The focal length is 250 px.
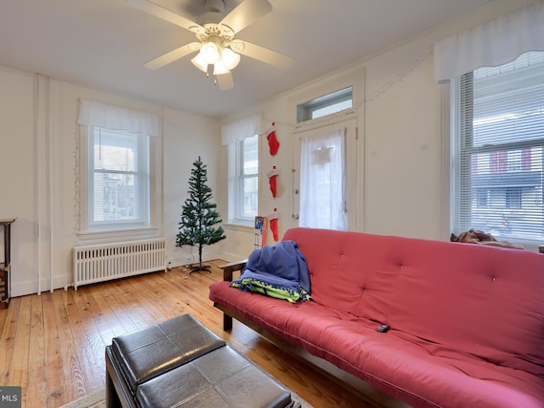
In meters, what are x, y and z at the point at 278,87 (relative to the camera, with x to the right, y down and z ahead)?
(0.08, -1.52, 3.31)

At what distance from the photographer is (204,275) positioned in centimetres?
370

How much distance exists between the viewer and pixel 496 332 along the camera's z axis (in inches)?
50.6

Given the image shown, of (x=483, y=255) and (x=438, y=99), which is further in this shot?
(x=438, y=99)

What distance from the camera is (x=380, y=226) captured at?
2594mm

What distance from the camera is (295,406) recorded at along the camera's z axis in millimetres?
978

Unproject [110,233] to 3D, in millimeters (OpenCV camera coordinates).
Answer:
(-2268, 413, 3445)

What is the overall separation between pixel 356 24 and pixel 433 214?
1.73 m

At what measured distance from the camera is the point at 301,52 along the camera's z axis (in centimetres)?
252

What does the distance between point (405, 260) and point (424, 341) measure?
0.48 m

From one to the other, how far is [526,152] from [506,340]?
144 cm

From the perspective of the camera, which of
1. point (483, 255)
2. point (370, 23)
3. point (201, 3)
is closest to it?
point (483, 255)

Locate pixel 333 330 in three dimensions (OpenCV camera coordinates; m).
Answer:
(0.33, 0.69, 1.40)

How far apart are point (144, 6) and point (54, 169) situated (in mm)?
2643

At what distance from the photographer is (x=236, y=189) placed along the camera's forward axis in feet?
14.7

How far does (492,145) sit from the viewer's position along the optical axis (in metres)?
2.07

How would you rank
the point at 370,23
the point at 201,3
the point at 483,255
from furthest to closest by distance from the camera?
the point at 370,23 > the point at 201,3 > the point at 483,255

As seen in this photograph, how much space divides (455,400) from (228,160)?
4.06 metres

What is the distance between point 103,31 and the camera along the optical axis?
2108 millimetres

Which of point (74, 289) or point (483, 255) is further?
point (74, 289)

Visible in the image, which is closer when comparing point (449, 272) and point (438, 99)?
point (449, 272)

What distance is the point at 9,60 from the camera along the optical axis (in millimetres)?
2541

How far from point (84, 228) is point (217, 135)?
2.56 metres
